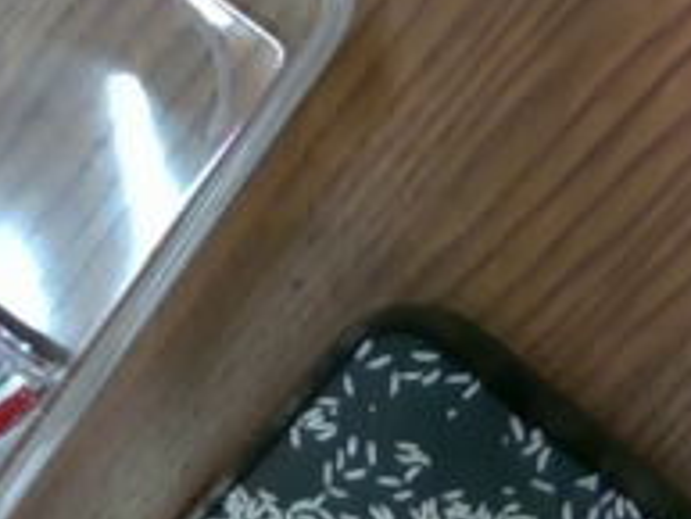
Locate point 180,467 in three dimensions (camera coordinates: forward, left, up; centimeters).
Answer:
(34.1, 4.9, -6.1)

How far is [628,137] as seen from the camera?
346mm

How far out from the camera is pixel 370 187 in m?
0.34

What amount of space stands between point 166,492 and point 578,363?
0.12 metres

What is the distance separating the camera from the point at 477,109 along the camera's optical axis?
0.34 meters

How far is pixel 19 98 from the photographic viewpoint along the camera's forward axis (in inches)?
13.28

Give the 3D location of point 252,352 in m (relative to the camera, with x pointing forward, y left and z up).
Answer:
(0.342, 0.028, -0.027)

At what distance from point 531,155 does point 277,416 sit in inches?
4.01

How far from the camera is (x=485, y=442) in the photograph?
0.34 meters

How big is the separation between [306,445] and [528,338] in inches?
2.70

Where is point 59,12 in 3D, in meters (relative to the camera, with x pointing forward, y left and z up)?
(0.337, 0.084, 0.074)

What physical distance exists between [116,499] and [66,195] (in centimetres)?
9.2

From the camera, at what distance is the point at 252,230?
341 mm

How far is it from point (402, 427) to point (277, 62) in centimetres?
11.0

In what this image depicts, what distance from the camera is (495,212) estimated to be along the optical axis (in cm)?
34.4

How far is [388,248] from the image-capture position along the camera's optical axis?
0.34m

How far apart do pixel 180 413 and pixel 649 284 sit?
13.5cm

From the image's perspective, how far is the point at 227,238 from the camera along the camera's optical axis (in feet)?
1.12
